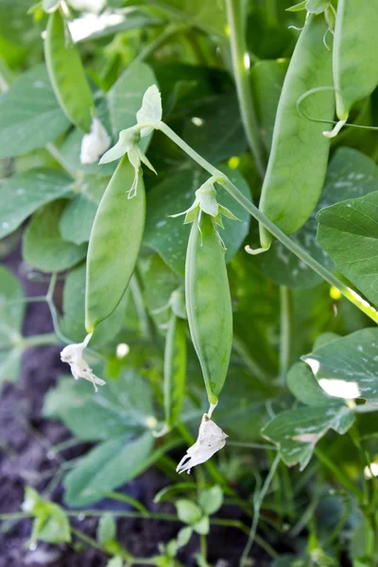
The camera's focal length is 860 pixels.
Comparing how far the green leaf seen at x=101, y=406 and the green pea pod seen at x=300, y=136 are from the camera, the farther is the green leaf.
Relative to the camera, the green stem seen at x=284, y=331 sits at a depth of fifteen inches.
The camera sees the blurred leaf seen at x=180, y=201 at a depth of twelve inches.
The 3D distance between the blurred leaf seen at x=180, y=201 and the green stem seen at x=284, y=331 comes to four inches.
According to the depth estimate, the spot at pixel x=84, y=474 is sixteen inches from the camera.
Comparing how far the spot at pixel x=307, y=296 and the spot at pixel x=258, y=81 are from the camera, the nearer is the spot at pixel x=258, y=81.
